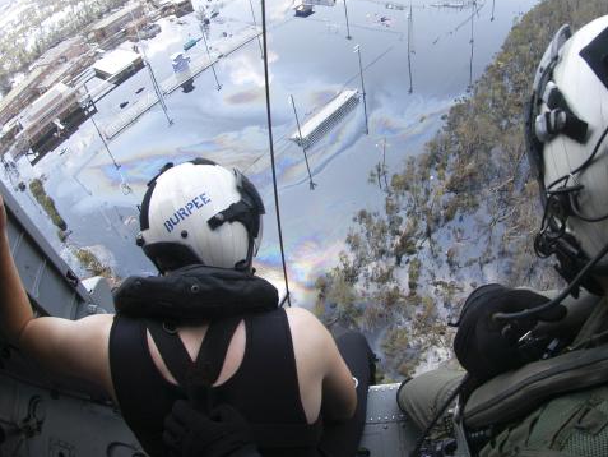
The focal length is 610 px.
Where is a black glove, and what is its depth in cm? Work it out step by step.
Position in the image: (490, 333)
Opposite edges: (468, 373), (519, 289)
Size in pixels = √((519 − 468)² + (373 − 289)²) = 98 px
Actual size ≈ 13.9 cm
Distance = focal length × actual size / size in pixels = 610 × 13.9 / 98 = 86.5 cm
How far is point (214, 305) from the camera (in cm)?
86.8
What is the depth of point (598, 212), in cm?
70.1
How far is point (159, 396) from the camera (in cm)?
87.0
